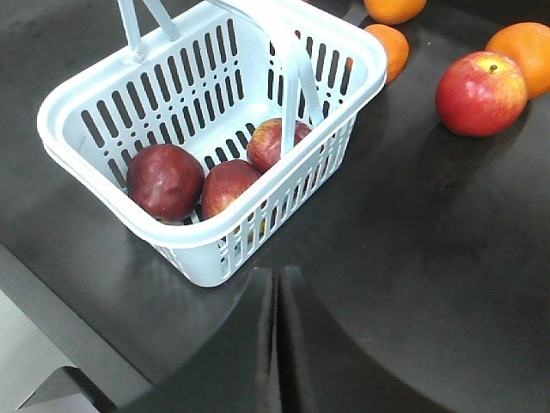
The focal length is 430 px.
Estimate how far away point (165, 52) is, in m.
0.401
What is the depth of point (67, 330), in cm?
36.2
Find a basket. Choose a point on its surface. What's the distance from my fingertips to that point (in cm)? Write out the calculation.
Where the fingertips would meet: pixel (276, 303), depth: about 12.0 cm
Basket: pixel (206, 235), depth: about 28.2 cm
Ahead = object depth - fingertip depth = 28.2 - 12.0 = 16.2 cm
Right of the fingertips: about -4.5 cm
Down from the fingertips: about -0.4 cm
Total distance = sqrt(ahead^2 + right^2 + down^2) = sqrt(16.2^2 + (-4.5)^2 + (-0.4)^2) = 16.8 cm
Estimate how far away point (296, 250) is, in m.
0.421
